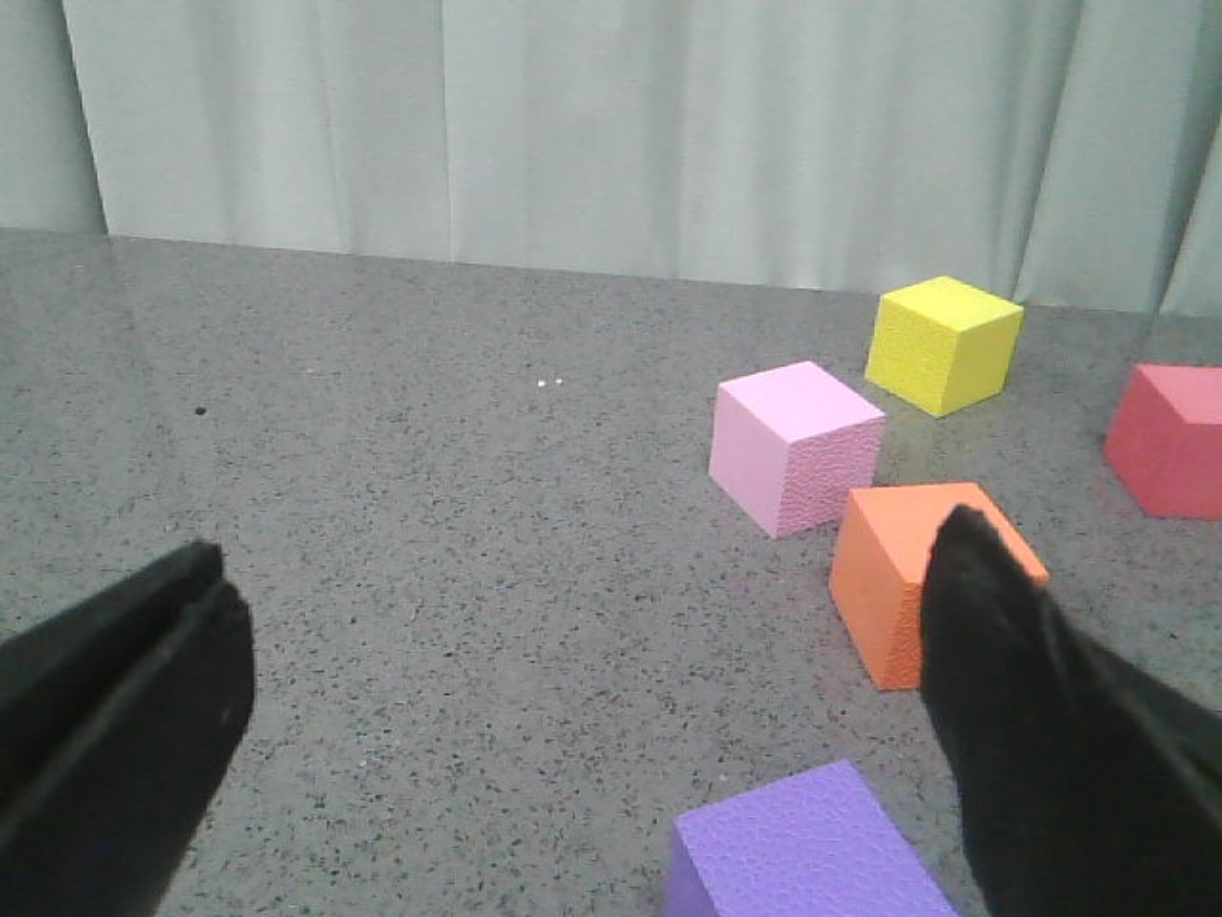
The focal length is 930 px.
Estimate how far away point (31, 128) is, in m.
0.750
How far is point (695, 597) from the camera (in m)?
0.435
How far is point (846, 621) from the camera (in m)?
0.419
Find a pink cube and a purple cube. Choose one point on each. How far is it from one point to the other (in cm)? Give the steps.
Pink cube: pixel (795, 434), depth ≈ 44.6 cm
Purple cube: pixel (804, 845), depth ≈ 26.5 cm
Difference across the image ≈ 11.6 cm
Depth difference = 44.6 − 26.5 = 18.1 cm
Distance = √(difference across the image² + depth difference²) = √(11.6² + 18.1²) = 21.5 cm
